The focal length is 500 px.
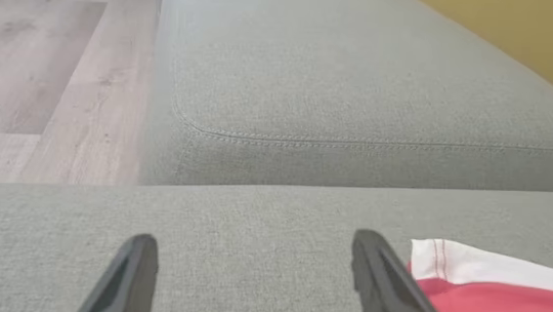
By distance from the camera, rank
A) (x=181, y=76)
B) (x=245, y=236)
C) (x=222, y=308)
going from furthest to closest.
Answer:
(x=181, y=76)
(x=245, y=236)
(x=222, y=308)

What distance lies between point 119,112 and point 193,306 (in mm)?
1101

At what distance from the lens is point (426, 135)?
1.763 feet

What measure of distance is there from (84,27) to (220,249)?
5.807ft

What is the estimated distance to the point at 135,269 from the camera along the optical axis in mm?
88

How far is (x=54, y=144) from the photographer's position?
1084mm

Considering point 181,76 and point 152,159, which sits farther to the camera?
point 181,76

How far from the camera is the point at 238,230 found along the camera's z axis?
0.299m

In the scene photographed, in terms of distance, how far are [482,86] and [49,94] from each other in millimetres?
1079

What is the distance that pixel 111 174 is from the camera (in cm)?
98.8

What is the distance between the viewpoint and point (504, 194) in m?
0.387

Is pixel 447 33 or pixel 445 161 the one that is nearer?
pixel 445 161

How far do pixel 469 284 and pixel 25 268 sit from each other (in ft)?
0.739

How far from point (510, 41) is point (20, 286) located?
2.885ft

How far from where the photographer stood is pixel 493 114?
22.69 inches

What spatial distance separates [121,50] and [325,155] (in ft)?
4.352

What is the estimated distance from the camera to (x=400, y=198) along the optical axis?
362 millimetres

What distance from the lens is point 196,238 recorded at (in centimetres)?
28.7

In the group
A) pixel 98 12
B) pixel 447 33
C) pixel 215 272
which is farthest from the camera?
pixel 98 12

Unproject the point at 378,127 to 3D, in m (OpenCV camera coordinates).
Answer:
(0.106, -0.028, 0.533)

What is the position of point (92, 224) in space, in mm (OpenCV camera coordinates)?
(-109, 41, 290)

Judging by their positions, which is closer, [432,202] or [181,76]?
[432,202]

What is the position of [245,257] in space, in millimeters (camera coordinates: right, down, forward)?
(-17, 56, 273)
